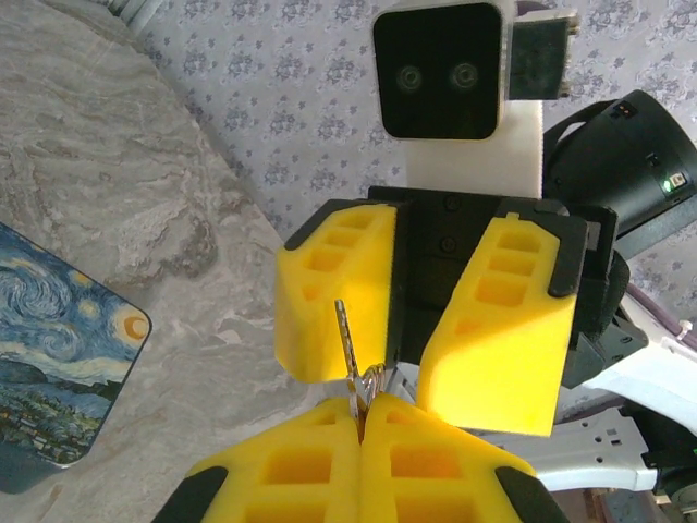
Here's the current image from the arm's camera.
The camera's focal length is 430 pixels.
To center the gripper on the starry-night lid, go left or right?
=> Hmm, left.
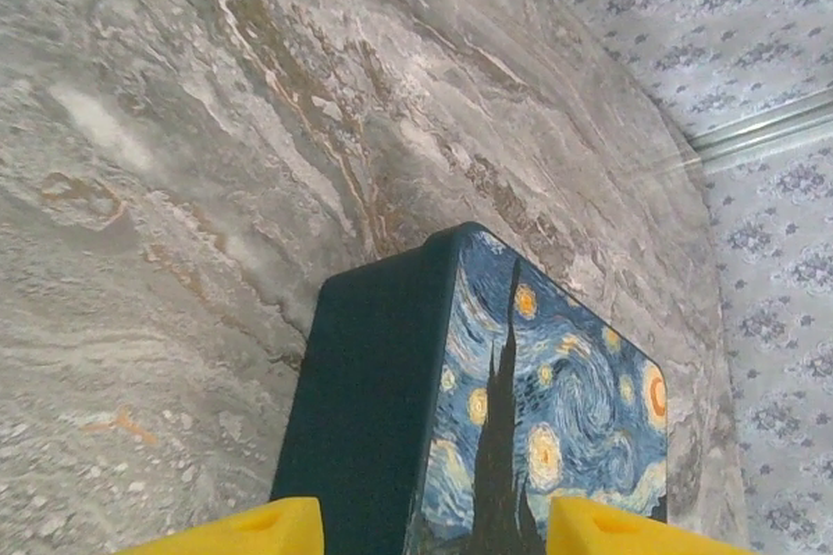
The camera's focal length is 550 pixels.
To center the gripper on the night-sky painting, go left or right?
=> Hmm, right.
